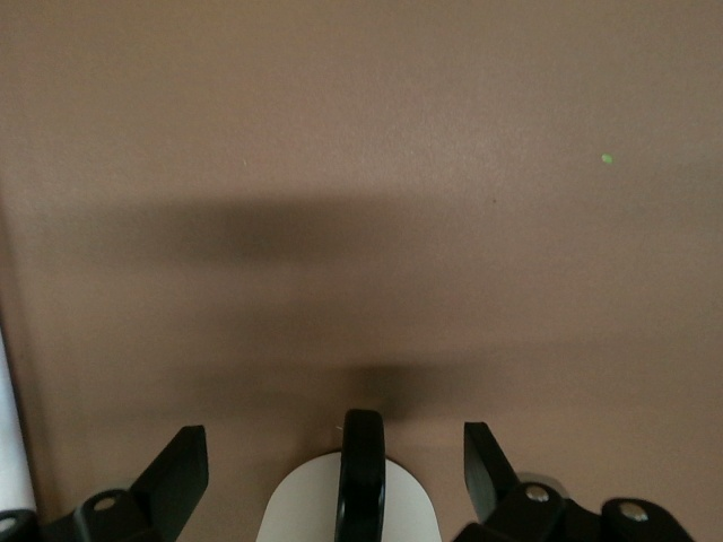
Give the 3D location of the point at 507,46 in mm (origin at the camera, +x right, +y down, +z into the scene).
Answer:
(63, -99, 189)

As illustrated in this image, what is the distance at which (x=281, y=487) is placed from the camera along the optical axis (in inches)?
8.16

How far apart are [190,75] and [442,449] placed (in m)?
0.215

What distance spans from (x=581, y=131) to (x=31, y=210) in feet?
0.841

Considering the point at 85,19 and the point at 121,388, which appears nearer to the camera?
the point at 85,19

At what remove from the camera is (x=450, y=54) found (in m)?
0.190

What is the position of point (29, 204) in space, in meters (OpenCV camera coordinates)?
(-0.157, -0.032, 0.203)

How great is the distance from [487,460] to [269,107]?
16.5 cm

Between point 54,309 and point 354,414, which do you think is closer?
point 354,414

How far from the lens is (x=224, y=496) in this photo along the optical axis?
22.8 centimetres

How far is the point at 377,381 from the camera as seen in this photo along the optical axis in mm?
216

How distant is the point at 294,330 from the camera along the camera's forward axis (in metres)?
0.212

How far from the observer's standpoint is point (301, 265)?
8.14 inches

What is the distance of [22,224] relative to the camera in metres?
0.204

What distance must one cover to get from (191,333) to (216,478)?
79 millimetres

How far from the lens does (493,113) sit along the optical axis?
0.637ft

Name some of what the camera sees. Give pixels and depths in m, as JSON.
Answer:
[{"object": "mug", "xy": [306, 508], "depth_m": 0.185}]
